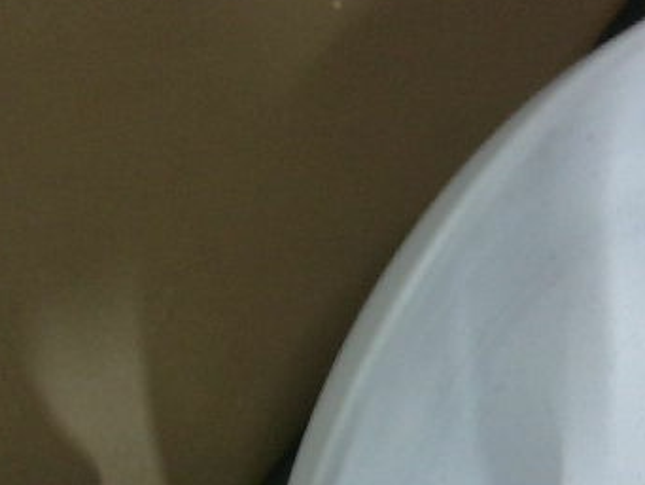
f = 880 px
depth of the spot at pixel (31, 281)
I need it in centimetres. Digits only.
13.9

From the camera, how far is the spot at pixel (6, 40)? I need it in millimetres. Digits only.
129

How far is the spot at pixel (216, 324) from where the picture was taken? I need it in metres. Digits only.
0.156

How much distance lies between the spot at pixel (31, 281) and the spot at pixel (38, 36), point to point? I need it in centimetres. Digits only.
3.8

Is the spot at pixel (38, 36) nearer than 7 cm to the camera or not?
no

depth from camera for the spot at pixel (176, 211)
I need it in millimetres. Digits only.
147

